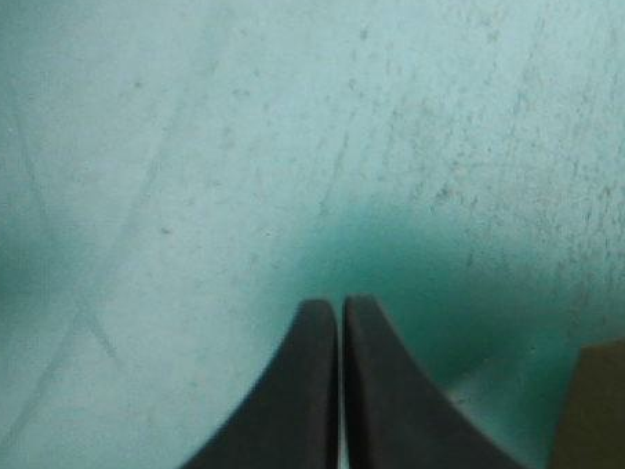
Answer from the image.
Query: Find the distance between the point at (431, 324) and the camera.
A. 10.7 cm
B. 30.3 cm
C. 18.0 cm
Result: B
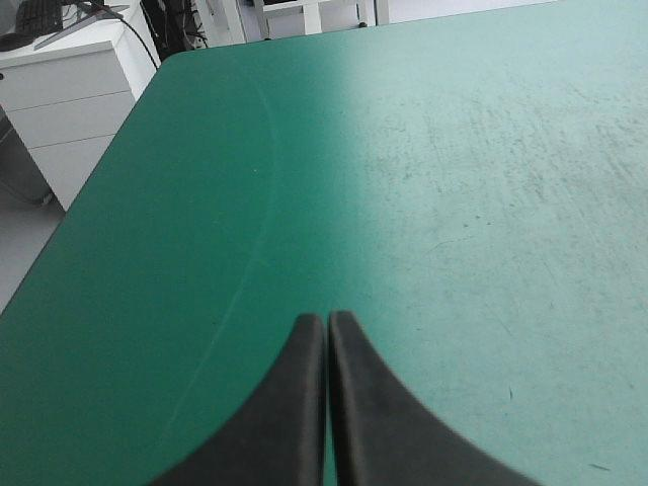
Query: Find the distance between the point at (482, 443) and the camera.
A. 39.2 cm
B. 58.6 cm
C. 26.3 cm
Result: C
